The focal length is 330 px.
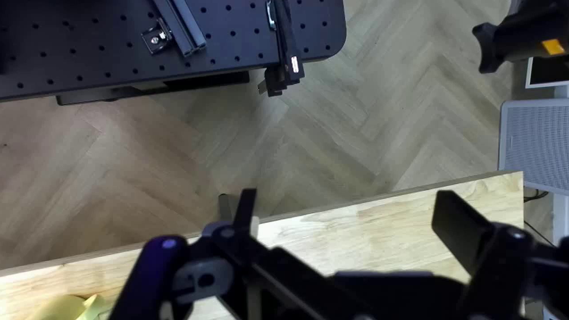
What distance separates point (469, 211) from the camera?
0.131 m

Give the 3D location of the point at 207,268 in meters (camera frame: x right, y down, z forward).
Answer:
(-0.026, 0.037, 0.111)

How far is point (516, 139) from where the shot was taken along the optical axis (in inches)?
58.94

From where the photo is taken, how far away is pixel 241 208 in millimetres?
134

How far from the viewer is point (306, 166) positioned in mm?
1307

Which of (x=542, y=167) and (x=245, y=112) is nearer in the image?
(x=245, y=112)

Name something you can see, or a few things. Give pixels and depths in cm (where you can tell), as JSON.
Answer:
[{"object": "cup", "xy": [61, 309]}, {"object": "black perforated bench", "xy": [110, 58], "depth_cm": 42.1}]

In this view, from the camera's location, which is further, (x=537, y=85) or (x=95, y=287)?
(x=537, y=85)

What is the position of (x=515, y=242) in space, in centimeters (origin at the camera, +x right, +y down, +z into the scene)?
(7.7, 2.7, 10.9)

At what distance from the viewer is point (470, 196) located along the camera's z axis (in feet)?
1.949

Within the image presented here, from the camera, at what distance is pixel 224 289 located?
115mm

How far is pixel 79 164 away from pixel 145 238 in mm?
331

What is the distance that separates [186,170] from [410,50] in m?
1.042

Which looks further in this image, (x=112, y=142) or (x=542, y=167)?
(x=542, y=167)

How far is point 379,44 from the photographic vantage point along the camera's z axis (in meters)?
1.356

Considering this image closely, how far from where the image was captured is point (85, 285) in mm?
473

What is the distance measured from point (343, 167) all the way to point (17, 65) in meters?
1.121

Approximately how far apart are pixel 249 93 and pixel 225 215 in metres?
0.451
